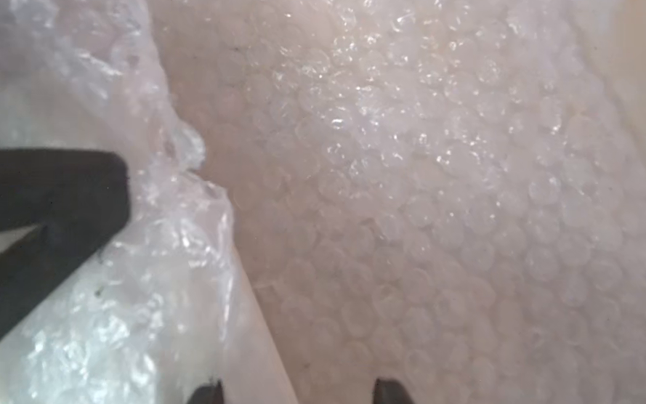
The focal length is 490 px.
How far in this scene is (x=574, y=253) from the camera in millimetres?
167

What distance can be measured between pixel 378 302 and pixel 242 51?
0.089 meters

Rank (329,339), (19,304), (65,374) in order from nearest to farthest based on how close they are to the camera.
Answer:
(19,304) < (65,374) < (329,339)

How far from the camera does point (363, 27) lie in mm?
166

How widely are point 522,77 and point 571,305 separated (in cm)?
7.1

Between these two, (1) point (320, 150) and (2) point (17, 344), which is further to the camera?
(1) point (320, 150)

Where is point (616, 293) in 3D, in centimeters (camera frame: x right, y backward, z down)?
(9.4, -16.8, 2.6)

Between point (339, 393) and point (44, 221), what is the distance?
0.106 m

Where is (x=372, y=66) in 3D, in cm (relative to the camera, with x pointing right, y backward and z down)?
(1.7, -16.5, -4.4)

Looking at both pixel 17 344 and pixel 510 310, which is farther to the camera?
pixel 510 310

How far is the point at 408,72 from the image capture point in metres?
0.166

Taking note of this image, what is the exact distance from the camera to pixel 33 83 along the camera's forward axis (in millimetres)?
98

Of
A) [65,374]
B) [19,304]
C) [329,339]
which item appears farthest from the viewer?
[329,339]

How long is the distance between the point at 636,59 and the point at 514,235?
0.237 ft

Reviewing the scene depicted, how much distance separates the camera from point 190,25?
0.161m

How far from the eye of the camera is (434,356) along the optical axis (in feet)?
0.532

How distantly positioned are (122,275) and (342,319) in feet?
0.251

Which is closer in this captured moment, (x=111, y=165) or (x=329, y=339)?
(x=111, y=165)

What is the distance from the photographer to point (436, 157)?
16.5 cm

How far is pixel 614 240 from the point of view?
16.9 centimetres

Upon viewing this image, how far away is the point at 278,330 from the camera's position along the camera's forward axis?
0.158 meters

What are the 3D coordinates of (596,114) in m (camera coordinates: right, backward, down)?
(0.092, -0.171, -0.029)

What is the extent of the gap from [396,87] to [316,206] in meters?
0.046
